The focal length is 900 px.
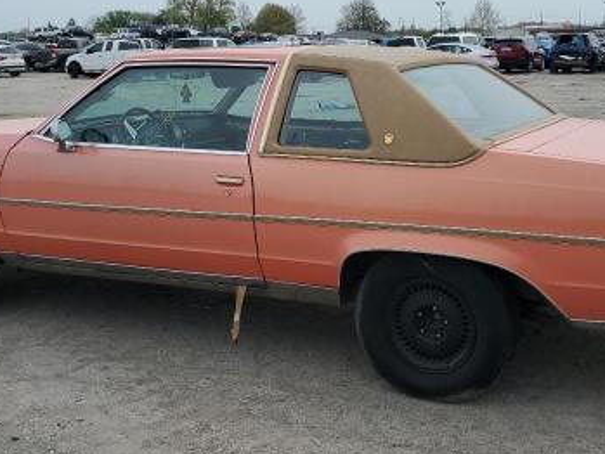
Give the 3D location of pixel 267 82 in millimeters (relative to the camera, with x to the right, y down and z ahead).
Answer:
(-163, -681, 4204)

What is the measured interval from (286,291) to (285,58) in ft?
3.59

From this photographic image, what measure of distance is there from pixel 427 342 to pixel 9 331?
2.40m

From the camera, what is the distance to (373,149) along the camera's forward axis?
3.82 metres

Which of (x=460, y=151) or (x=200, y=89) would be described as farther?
(x=200, y=89)

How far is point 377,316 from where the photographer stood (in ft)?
12.7

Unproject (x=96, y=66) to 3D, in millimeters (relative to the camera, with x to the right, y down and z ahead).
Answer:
(-8445, -6580, 36851)

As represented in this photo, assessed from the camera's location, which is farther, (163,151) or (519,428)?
(163,151)

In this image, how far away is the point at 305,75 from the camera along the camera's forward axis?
163 inches

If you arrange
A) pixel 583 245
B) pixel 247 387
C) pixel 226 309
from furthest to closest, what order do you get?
pixel 226 309 > pixel 247 387 > pixel 583 245

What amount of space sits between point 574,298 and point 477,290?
386mm

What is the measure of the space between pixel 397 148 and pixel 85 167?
1661mm

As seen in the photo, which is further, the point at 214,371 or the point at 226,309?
the point at 226,309

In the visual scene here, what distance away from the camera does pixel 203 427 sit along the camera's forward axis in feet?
12.3

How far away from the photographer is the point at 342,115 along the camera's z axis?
3.96 meters

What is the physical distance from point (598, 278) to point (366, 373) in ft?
4.19

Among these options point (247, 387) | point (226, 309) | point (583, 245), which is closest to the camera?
point (583, 245)

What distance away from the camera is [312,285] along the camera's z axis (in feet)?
13.2

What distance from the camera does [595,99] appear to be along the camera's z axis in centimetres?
2117

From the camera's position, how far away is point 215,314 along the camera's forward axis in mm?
5122

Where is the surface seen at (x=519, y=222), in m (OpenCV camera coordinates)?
(0.85, -0.02, 3.50)

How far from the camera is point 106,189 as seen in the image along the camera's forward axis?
175 inches

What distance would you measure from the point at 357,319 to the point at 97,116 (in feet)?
5.94
